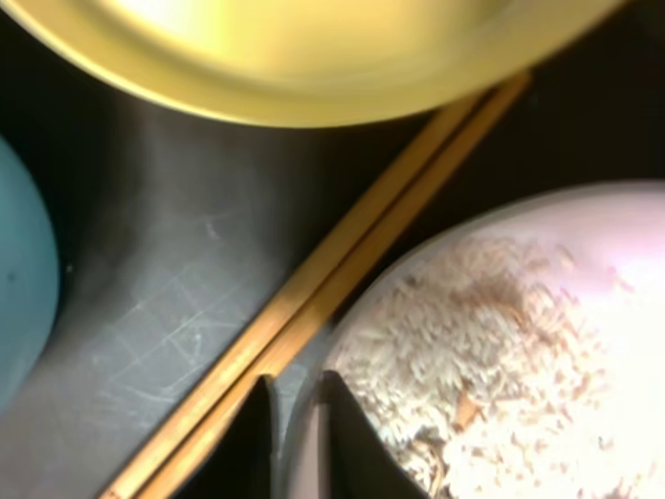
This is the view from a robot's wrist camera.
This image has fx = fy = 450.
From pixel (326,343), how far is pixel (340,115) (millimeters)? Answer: about 63 mm
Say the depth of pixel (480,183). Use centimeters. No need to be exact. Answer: about 12 cm
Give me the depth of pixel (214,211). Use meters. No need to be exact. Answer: about 0.12 m
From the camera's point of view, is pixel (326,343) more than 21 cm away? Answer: no
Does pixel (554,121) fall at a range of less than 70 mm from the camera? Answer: no
